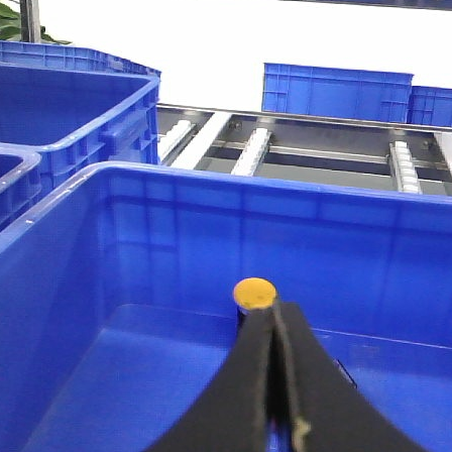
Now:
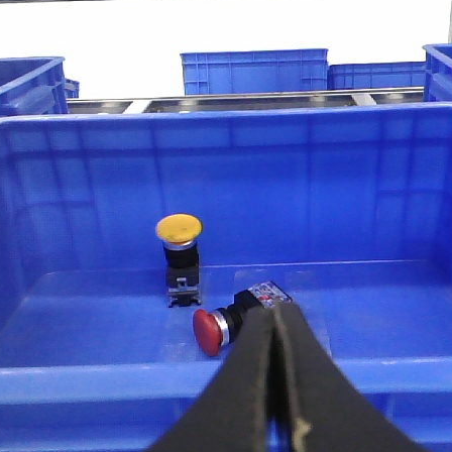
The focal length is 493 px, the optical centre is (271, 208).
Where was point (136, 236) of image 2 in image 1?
[211, 284]
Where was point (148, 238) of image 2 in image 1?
[222, 289]
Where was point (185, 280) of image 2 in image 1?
hidden
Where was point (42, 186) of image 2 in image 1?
[132, 227]
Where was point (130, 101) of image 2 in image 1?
[212, 112]
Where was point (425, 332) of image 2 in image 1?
out of view
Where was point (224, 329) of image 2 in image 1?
hidden
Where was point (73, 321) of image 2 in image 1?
[145, 363]
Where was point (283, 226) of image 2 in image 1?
[355, 298]
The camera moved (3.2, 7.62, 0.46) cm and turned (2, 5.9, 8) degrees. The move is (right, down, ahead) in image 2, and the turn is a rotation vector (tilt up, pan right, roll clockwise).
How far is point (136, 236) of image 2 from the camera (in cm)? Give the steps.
Same point in image 1: (211, 284)
Lens distortion: small
Without the rotation = (211, 284) rotated by (-2, -5.9, -8) degrees = (171, 315)
Disparity in y = 315 - 236 = 79 px
Pixels from centre = 315 - 208 = 107 px
Depth = (focal length × move down - pixels from centre × move ahead) / disparity = (493 × 7.62 - 107 × 0.46) / 79 = (3756.66 - 49.22) / 79 = 3707.44 / 79 = 46.9 cm
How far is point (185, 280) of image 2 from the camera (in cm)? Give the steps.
Same point in image 1: hidden, so can't triangulate
Depth by eye ≈ 42.3 cm
